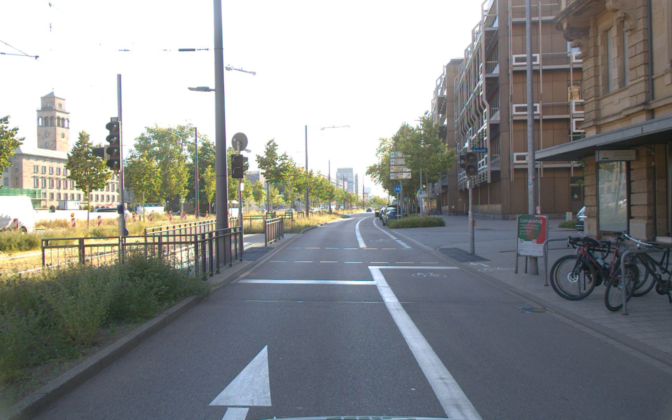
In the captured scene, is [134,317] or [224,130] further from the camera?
[224,130]

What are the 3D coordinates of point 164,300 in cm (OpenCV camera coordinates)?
(-259, 130, 824)

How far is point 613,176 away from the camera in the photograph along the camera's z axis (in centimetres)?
2106

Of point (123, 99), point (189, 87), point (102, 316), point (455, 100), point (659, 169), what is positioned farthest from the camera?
point (455, 100)

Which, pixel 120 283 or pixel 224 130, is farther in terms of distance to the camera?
pixel 224 130

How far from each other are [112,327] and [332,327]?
268 centimetres

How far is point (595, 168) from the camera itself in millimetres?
21345

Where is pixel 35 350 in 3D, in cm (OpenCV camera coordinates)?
(-300, 135, 555)

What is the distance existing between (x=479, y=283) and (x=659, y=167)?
1023cm

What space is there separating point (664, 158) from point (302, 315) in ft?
49.2

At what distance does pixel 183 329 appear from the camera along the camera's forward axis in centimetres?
707

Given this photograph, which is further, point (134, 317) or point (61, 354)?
point (134, 317)

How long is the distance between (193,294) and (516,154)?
44.5 meters

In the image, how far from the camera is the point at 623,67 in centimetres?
1998

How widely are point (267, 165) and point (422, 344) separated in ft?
93.5

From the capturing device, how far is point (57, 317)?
6838 millimetres

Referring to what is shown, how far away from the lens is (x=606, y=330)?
7.05 metres

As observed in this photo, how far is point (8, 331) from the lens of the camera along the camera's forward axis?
5218 mm

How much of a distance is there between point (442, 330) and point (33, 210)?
120ft

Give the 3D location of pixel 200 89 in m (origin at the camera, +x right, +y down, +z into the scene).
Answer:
(-3.80, -3.03, 15.26)

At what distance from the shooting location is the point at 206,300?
356 inches

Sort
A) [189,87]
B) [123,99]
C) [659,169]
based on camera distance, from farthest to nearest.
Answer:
[659,169] > [189,87] > [123,99]

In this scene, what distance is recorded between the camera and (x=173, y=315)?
750 cm
